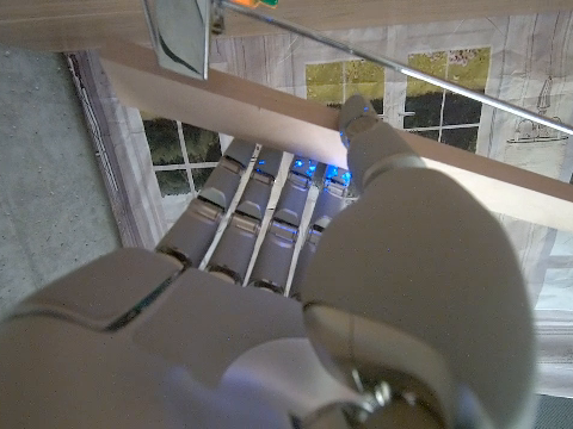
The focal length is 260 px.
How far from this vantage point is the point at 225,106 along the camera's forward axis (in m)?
0.126

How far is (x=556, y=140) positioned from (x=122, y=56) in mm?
730

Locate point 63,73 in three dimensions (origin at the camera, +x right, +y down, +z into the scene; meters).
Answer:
(-0.468, -0.274, 0.579)

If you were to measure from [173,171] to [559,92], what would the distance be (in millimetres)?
793

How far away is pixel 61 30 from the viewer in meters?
0.422

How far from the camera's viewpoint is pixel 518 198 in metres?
0.147

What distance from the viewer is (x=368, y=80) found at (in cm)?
52.1

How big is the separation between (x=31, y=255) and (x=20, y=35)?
346mm

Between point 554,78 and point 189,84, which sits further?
point 554,78

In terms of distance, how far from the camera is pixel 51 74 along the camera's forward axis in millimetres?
568

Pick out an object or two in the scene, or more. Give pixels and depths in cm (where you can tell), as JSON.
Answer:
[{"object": "metal hook", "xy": [180, 35], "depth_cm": 10.6}, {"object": "bar", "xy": [263, 88]}]

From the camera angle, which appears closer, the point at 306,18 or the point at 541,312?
the point at 306,18

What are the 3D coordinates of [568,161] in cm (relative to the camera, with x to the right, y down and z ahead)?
(56.9, -9.8, 52.6)

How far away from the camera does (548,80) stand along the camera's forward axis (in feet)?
1.622

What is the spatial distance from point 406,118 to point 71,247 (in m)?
0.758

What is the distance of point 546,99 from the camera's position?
504 millimetres

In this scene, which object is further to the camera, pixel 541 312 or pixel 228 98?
pixel 541 312

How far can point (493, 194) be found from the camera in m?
0.147
